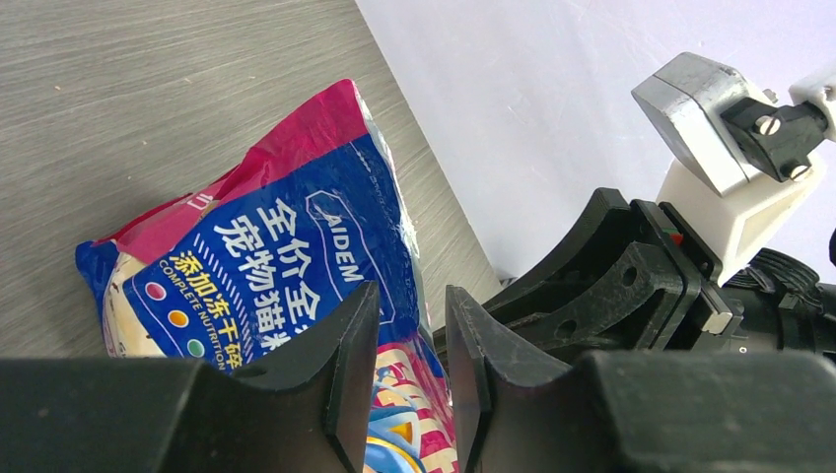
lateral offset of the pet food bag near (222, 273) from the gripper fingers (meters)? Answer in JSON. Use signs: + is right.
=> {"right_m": -0.098}
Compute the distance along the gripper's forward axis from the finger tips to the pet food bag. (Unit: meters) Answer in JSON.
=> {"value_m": 0.046}
